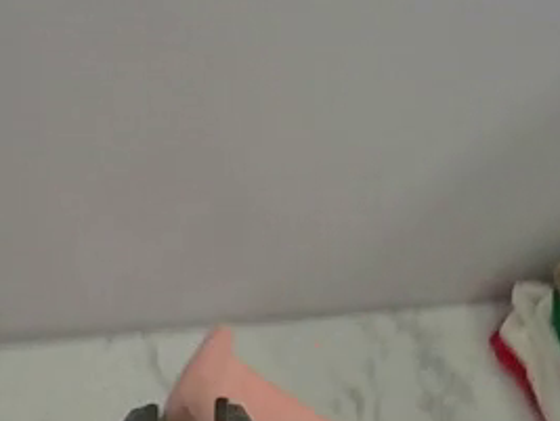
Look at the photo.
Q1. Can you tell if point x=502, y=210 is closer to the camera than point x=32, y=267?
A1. No

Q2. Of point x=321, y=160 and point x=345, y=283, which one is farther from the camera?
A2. Point x=345, y=283

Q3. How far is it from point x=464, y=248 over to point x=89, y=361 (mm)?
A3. 344 millimetres

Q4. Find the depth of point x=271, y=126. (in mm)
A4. 540 millimetres

